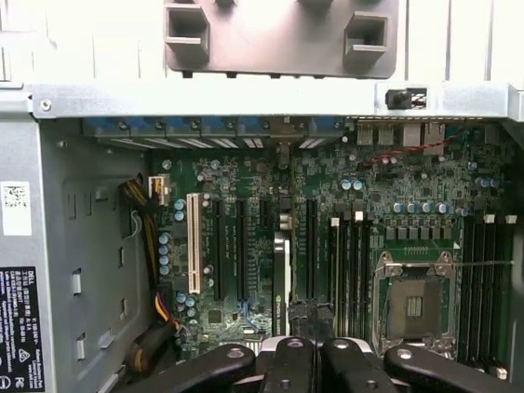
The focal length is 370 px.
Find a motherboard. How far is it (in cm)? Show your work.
Pixel: (365, 234)
Endpoints: (158, 236), (509, 244)
Span in pixels = √((509 - 158)² + (244 - 236)²) = 351 px
Actual span ≈ 31.5 cm
Distance = focal length · actual span / span in pixels = 370 · 31.5 / 351 = 33.2 cm
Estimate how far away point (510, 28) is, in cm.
33.9
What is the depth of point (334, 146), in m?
0.322
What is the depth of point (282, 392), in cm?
8.1
